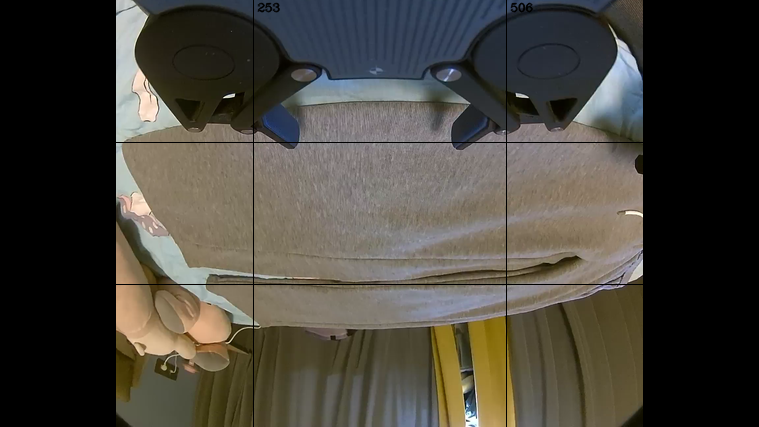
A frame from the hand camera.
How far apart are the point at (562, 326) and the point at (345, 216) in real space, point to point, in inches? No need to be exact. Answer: Close to 53in.
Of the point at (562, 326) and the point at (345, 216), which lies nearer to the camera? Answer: The point at (345, 216) is closer.
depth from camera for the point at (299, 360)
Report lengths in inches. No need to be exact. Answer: Maybe 46in.
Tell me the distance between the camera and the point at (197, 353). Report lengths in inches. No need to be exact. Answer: Looks like 17in.
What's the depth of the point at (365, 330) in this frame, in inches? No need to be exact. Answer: 48in.
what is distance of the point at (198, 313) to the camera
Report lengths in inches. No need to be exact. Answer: 17in, roughly.
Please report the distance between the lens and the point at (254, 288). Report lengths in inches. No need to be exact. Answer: Close to 14in.
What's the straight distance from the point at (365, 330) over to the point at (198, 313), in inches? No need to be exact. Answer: Straight line: 38in.
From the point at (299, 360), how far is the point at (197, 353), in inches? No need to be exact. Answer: My estimate is 35in.
